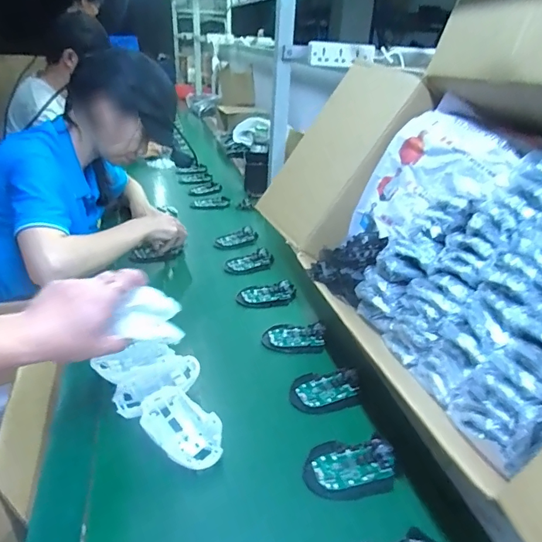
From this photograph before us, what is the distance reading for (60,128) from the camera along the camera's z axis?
2.831 feet

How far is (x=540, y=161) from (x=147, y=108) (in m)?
0.72

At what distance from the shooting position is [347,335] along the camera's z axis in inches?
30.15

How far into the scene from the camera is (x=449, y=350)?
493 millimetres

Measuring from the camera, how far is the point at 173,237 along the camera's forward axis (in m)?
0.90

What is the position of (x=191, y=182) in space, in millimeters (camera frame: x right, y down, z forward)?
(-264, -296, 1444)

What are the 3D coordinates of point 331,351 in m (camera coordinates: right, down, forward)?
(0.109, 0.145, 0.769)

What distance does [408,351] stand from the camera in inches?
21.45

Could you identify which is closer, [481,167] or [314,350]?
[481,167]

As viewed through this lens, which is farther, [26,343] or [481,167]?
[481,167]

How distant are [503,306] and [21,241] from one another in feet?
2.26

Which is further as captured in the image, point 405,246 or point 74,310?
point 405,246

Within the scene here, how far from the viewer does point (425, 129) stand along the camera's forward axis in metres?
0.68

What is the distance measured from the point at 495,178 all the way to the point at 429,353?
27.4 cm

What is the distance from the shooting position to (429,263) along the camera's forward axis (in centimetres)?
56.3

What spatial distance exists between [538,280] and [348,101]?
1.705 ft

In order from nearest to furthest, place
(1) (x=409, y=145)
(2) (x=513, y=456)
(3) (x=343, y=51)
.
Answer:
(2) (x=513, y=456) → (1) (x=409, y=145) → (3) (x=343, y=51)

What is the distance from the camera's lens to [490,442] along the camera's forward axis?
40.8cm

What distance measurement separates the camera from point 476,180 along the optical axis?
61.6cm

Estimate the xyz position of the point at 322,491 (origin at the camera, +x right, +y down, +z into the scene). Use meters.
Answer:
(0.058, 0.247, 0.479)

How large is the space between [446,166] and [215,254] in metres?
0.54

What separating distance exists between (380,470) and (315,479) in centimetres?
7.9

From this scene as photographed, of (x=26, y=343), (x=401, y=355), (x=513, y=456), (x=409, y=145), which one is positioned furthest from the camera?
(x=409, y=145)
